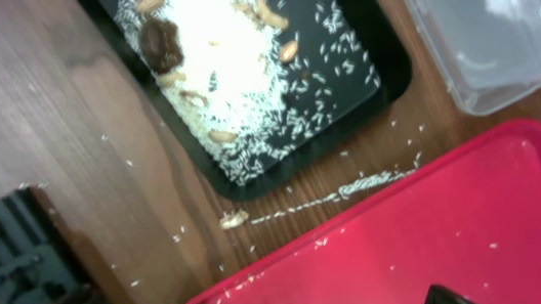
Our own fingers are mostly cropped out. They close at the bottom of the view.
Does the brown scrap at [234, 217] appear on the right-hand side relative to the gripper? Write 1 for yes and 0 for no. 0
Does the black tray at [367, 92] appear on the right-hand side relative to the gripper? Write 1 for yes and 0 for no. 1
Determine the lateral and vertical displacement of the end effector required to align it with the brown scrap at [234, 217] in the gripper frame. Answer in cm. Move 3 cm to the left and 9 cm down.
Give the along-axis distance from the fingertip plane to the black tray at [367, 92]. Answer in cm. I'd say 23 cm.
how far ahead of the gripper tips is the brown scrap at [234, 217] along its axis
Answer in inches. The brown scrap at [234, 217]: 8 in.
